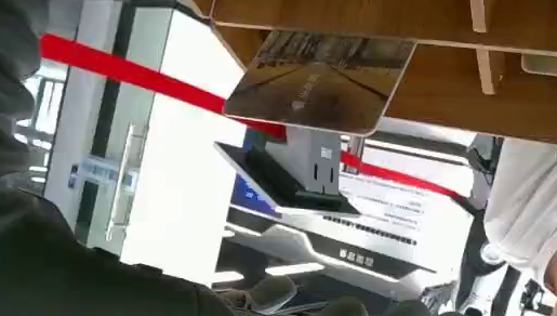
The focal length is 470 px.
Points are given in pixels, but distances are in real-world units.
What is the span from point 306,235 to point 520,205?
709.2 centimetres

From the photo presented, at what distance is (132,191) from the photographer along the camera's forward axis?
3296 mm

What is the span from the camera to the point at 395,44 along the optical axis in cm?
13.6

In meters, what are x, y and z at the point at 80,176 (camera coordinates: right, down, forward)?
(-1.423, 0.147, 3.650)

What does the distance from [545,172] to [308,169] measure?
725 mm

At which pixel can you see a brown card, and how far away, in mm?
(319, 82), 139 mm

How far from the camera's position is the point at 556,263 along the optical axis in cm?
72.5

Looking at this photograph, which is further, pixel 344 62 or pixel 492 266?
pixel 492 266

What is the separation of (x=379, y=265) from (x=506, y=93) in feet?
24.444

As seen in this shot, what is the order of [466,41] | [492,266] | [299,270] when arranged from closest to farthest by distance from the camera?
[466,41], [492,266], [299,270]

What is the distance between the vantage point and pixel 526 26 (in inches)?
4.46

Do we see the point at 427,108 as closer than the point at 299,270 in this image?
Yes

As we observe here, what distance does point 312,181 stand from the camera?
4.549 ft

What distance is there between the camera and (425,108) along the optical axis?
0.154 meters

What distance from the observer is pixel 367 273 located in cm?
726.3

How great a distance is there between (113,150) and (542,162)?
312.7cm

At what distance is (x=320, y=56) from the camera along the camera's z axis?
14.6 centimetres

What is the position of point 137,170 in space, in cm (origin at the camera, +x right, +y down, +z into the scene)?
(-91.9, 9.0, 328.7)
